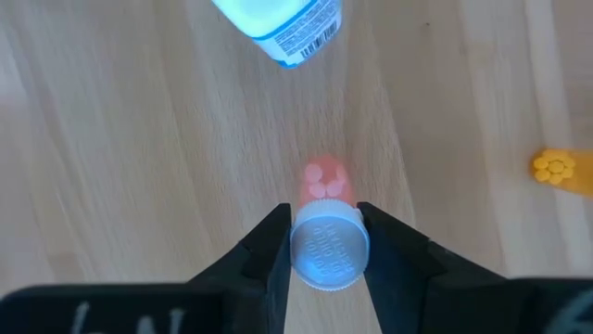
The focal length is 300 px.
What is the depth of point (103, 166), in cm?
17.3
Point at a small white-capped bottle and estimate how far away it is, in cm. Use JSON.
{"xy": [291, 26], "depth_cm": 9.8}
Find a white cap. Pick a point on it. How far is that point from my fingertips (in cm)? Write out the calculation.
Where the fingertips would meet: at (323, 216), depth: about 10.9 cm
White cap: at (330, 242), depth: about 9.0 cm
Forward = object depth - fingertip depth = 9.0 - 10.9 = -1.9 cm
Right of the fingertips: about 0.0 cm
Down from the fingertips: about 0.5 cm
Distance = sqrt(forward^2 + right^2 + down^2) = sqrt((-1.9)^2 + 0.0^2 + 0.5^2) = 2.0 cm
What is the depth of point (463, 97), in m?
0.174
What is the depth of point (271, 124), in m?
0.151
